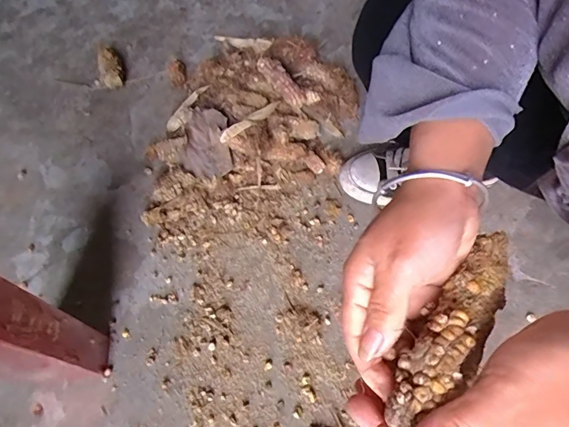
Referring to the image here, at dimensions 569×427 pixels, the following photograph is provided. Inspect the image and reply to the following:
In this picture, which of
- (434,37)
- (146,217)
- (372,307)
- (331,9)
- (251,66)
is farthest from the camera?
(331,9)

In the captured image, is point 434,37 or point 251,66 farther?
point 251,66

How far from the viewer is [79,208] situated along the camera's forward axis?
61.3 cm

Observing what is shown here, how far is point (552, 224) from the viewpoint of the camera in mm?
566

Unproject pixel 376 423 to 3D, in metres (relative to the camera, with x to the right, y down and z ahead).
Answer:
(0.048, 0.110, 0.212)

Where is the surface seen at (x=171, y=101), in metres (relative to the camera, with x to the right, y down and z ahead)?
(-0.197, -0.195, 0.708)

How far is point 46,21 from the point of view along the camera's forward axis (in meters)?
0.83

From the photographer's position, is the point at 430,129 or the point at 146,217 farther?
the point at 146,217

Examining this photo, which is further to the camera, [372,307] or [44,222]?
[44,222]

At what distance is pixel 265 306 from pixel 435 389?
356 millimetres

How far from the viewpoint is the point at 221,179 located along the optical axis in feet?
1.96

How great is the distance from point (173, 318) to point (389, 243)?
388 millimetres

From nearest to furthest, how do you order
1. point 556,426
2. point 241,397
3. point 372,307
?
1. point 556,426
2. point 372,307
3. point 241,397

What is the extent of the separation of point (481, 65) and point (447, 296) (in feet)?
0.43

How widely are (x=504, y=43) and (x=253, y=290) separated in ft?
1.32

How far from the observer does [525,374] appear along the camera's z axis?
0.17m

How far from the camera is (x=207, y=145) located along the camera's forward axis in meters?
0.59

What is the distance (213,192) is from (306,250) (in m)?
0.17

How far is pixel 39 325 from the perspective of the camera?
36.9cm

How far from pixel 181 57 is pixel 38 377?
57.9 centimetres

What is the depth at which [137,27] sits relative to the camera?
833 mm

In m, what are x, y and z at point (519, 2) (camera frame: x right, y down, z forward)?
(0.135, -0.121, 0.232)

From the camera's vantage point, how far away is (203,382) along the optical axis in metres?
0.48
